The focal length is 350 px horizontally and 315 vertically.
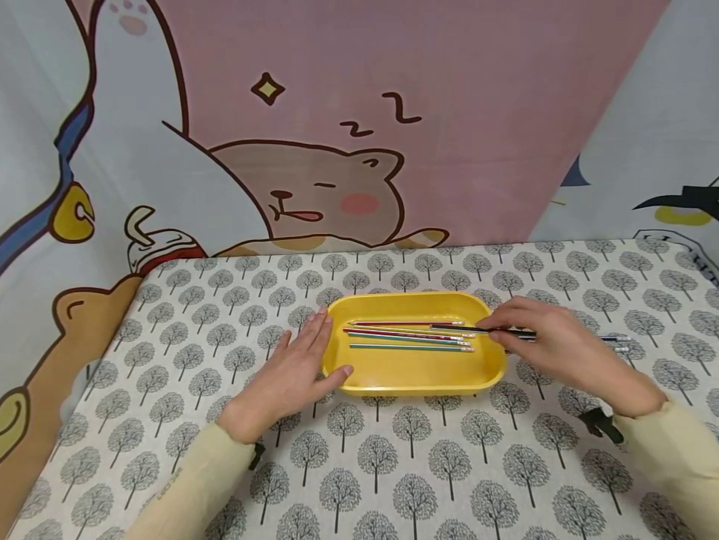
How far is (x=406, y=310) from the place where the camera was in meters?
0.581

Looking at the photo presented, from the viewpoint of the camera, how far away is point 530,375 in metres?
0.510

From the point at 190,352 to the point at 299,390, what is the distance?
259 millimetres

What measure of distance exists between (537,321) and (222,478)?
0.365 meters

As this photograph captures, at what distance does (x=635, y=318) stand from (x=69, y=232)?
838 mm

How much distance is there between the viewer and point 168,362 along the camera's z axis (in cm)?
56.0

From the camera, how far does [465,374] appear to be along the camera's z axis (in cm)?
50.4

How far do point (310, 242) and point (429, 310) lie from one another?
269mm

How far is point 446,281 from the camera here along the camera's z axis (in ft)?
2.097

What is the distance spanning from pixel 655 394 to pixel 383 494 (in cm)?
30.7

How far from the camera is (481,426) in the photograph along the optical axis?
0.464 meters

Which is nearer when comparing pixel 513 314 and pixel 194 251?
pixel 513 314

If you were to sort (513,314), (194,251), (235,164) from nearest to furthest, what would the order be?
(513,314)
(235,164)
(194,251)

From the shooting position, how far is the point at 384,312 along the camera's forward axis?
1.905ft

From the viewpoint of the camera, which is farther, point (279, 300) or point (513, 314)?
point (279, 300)

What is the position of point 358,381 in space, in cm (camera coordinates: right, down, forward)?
(-0.2, 17.6, 50.1)

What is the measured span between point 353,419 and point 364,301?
0.196 meters

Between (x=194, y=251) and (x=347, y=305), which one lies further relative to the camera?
(x=194, y=251)

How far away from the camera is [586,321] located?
0.567 m

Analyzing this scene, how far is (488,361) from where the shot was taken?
0.525 m

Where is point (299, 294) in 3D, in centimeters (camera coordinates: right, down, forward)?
(-11.0, 4.9, 64.1)

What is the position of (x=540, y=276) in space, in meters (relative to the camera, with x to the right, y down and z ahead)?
(0.316, 0.013, 0.635)

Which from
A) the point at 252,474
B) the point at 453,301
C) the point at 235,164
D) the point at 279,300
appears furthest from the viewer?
the point at 279,300
